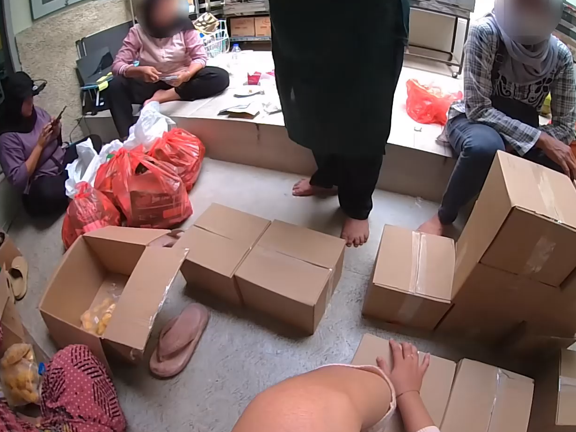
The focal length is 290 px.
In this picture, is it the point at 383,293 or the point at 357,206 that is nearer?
the point at 383,293

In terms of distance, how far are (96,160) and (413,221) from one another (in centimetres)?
151.9

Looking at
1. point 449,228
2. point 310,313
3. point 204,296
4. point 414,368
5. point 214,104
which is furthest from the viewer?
point 214,104

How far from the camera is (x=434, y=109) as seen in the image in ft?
3.821

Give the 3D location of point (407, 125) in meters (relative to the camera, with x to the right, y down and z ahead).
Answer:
(0.537, -0.414, 1.182)

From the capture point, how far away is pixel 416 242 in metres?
0.782

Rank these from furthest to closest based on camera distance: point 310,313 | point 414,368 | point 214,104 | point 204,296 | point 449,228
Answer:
1. point 214,104
2. point 449,228
3. point 204,296
4. point 310,313
5. point 414,368

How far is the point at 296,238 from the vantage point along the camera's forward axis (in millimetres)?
833

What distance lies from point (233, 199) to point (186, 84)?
86.0 cm

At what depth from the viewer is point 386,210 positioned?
115.2cm

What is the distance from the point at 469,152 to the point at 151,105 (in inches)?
53.80

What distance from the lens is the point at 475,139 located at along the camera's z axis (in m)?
0.657

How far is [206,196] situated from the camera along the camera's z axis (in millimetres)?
1301

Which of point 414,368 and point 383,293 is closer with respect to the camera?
point 414,368

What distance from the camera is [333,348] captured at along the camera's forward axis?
0.736 m

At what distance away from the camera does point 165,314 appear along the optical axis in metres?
0.836

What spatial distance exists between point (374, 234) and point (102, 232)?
3.231 feet

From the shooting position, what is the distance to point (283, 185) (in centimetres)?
130.5

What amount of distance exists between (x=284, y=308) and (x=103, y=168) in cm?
102.2

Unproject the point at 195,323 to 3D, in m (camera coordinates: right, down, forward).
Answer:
(-0.278, 0.311, 0.773)

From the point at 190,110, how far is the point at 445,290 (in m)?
1.427

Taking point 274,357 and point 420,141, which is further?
point 420,141

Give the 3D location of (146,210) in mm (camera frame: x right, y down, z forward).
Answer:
(-533, -23, 991)
